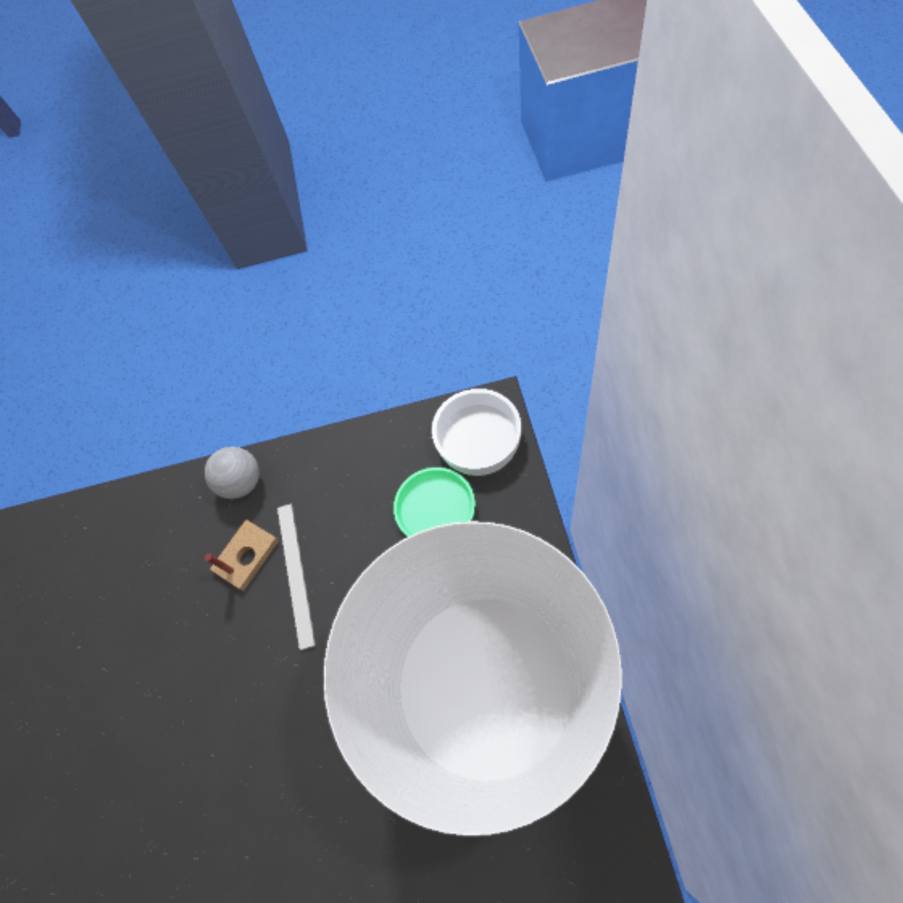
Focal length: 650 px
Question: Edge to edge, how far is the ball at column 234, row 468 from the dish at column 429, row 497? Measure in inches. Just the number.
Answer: 7

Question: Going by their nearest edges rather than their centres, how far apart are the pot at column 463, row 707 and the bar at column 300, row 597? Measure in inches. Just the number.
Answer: 4

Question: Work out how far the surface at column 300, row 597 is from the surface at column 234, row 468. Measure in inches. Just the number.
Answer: 7

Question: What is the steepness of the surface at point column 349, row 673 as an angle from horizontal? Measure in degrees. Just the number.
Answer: 84

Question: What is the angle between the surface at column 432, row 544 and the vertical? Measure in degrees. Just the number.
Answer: 4

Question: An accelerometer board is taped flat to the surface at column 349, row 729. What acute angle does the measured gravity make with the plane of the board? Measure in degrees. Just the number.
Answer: 4

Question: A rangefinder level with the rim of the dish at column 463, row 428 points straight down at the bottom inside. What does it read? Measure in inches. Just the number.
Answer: 1

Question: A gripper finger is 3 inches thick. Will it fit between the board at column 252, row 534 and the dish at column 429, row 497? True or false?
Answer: True

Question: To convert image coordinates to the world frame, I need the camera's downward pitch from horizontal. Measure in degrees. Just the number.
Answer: 64

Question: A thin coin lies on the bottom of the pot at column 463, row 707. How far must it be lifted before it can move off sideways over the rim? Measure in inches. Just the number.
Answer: 8

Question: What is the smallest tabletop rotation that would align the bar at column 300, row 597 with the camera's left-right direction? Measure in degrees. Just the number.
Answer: 75

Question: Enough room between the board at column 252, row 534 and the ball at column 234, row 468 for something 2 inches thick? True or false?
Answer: False

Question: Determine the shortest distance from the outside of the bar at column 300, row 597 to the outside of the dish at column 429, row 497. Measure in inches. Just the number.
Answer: 5

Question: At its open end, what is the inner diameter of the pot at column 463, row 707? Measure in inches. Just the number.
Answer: 10

